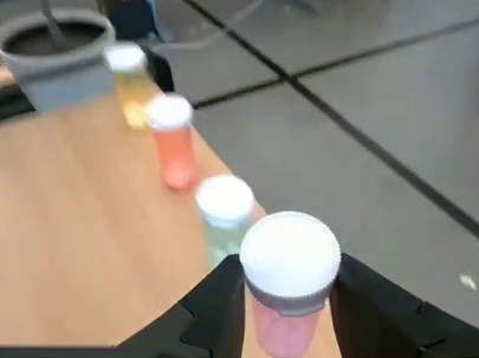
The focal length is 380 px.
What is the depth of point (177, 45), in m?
2.538
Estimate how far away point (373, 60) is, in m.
2.432
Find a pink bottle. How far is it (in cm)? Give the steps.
Position in the image: (168, 108)
Opposite edges: (156, 143), (192, 141)
Apparent size = √((192 - 156)² + (143 - 141)²) = 36 px
True size ≈ 2.3 cm
Distance = focal length × true size / apparent size = 380 × 2.3 / 36 = 24.3 cm
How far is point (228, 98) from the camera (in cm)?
213.3
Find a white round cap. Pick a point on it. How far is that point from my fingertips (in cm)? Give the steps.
Where the fingertips would meet: at (284, 268), depth ≈ 10.9 cm
White round cap: at (289, 247), depth ≈ 10.3 cm
Forward = object depth - fingertip depth = 10.3 - 10.9 = -0.6 cm
Right of the fingertips ≈ 0.1 cm
Down from the fingertips ≈ -0.7 cm
Distance = √(forward² + right² + down²) = √((-0.6)² + 0.1² + (-0.7)²) = 0.9 cm
